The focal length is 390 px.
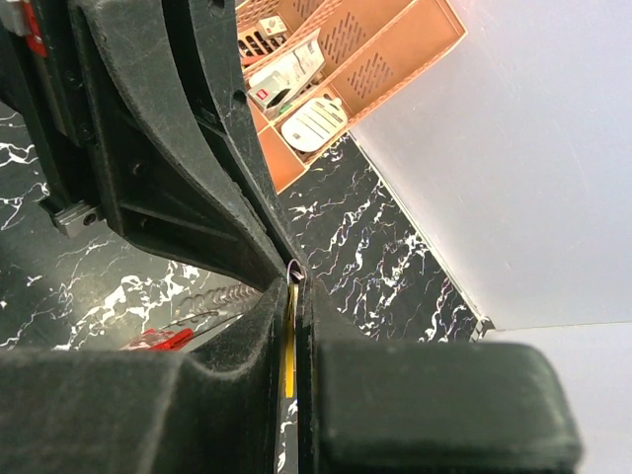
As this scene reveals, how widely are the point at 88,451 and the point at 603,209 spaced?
0.767m

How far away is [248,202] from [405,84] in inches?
21.14

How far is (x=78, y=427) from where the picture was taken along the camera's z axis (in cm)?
3.0

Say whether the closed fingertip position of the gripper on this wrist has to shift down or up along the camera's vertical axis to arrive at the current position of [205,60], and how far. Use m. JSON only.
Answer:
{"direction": "up", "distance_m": 0.077}

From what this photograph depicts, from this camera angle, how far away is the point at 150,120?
0.387 ft

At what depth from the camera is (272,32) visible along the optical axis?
693mm

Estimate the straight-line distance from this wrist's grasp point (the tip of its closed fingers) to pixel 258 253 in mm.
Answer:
19

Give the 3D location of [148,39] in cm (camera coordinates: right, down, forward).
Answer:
(-4.9, -5.8, 11.1)

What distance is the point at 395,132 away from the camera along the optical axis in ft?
2.489

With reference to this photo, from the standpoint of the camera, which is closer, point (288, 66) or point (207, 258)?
point (207, 258)

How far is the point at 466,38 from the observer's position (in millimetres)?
597

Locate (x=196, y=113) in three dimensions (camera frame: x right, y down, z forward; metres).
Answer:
(-0.044, -0.047, 0.143)

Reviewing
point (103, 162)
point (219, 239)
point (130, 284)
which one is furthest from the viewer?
point (130, 284)

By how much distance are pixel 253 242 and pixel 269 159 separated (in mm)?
460

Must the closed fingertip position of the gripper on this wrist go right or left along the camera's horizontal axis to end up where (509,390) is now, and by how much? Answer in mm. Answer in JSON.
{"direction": "right", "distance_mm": 24}

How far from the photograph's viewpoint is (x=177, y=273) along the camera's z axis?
0.509 m

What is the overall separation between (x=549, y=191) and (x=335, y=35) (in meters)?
0.458

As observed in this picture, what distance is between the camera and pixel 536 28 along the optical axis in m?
0.542

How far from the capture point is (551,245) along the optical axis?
2.322ft

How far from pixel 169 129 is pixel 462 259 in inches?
31.68

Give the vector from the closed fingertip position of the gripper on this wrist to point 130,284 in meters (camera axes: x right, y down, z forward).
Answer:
(-0.219, 0.037, 0.324)

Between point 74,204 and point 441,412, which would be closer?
point 441,412

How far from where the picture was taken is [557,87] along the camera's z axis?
0.568 metres

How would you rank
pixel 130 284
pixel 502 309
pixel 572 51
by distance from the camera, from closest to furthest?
pixel 130 284, pixel 572 51, pixel 502 309

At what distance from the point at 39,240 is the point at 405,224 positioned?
62.1 cm

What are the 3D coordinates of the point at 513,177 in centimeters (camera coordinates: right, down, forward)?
(34.7, -11.1, 67.8)

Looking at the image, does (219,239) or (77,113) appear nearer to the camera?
(77,113)
